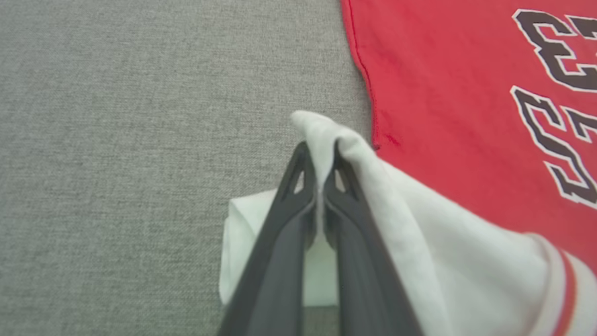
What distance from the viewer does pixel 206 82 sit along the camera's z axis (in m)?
0.16

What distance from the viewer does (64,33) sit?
173mm

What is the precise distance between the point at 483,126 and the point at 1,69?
24.5cm

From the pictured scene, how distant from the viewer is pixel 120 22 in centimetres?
18.0

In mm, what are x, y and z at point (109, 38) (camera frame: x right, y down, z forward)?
(-104, -71, 174)

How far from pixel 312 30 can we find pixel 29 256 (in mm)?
169

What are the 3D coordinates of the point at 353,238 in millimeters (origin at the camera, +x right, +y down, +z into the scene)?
(12, 15, 71)

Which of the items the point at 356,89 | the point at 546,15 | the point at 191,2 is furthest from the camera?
the point at 546,15

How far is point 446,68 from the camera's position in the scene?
17.8cm

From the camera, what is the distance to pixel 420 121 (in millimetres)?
155

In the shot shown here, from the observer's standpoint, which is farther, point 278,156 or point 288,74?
point 288,74

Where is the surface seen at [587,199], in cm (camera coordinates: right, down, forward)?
(13.5, 1.5, 14.9)

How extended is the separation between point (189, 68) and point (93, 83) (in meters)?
0.05

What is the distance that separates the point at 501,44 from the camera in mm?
194

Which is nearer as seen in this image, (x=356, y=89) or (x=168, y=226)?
(x=168, y=226)

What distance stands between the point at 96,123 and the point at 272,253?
123 millimetres

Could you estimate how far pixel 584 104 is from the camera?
177 millimetres

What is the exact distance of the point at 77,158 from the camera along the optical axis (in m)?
0.14

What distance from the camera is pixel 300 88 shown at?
16.6cm

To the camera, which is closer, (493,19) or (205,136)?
(205,136)

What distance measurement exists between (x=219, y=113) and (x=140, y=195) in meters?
0.05

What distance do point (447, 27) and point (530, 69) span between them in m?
0.06

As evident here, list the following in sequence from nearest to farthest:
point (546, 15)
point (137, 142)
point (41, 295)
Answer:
point (41, 295), point (137, 142), point (546, 15)
